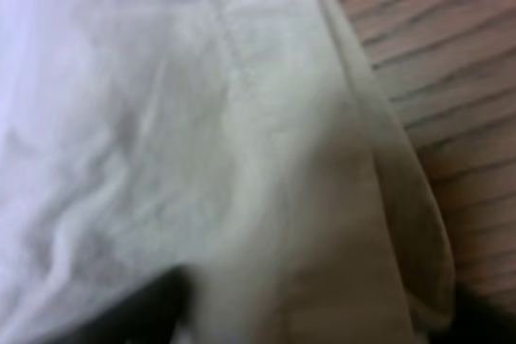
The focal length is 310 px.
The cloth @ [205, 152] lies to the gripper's left.
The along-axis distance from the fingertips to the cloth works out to 3.5 cm.
